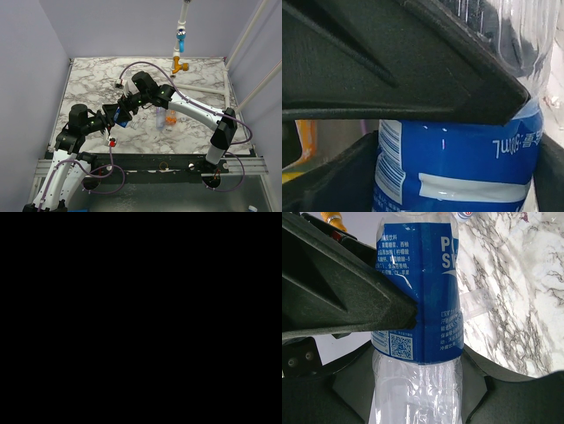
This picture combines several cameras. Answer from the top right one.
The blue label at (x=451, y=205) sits 40 millimetres from the gripper's fingertips.
